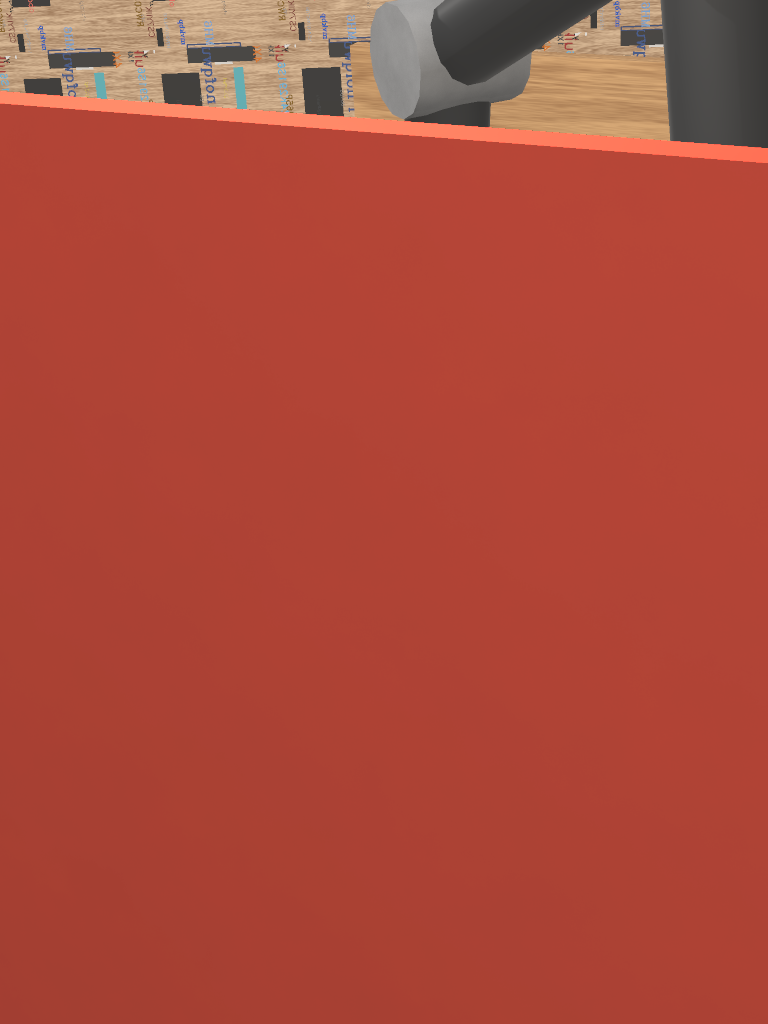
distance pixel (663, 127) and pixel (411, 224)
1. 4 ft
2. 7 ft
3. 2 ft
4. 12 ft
1
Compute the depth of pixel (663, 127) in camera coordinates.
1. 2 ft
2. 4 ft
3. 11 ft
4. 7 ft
4
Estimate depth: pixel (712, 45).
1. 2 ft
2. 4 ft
2
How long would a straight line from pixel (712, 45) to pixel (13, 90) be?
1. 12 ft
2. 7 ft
1
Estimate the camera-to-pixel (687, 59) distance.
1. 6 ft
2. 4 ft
2
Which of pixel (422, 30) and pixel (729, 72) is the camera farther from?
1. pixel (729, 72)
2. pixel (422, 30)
2
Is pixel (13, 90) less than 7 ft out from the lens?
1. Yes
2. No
2
